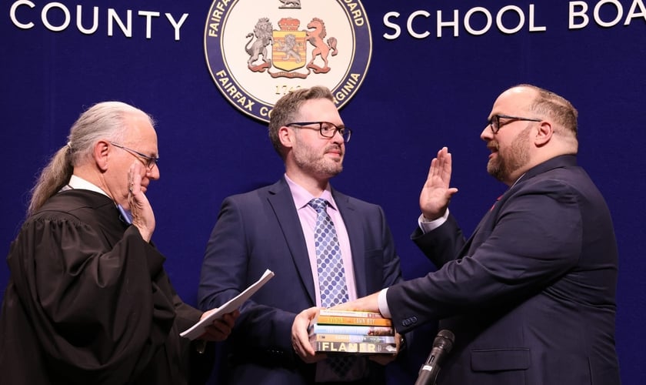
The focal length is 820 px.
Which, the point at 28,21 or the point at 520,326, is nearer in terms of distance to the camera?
the point at 520,326

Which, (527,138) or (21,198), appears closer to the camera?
(527,138)

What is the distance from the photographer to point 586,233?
281 cm

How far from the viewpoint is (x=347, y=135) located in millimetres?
3986

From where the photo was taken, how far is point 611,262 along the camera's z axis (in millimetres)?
2881

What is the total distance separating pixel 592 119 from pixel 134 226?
230 cm

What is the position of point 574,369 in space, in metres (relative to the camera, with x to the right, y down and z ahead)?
(0.82, 0.58, 2.70)

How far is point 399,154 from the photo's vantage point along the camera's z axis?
4039 millimetres

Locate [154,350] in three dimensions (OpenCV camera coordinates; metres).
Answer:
(-0.52, 0.49, 2.57)

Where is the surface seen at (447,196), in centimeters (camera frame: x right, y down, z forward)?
(54, 2, 353)

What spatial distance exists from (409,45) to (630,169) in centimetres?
121

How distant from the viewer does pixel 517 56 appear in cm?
401

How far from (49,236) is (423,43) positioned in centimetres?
224

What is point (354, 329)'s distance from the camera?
2789 mm

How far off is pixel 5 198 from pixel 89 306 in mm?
1635

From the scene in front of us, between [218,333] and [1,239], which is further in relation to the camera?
[1,239]

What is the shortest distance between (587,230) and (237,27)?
2011 millimetres

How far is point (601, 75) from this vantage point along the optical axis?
391 centimetres

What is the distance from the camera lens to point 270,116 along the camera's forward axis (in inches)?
150

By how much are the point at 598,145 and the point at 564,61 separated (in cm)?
43

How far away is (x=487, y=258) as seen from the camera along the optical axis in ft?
9.05
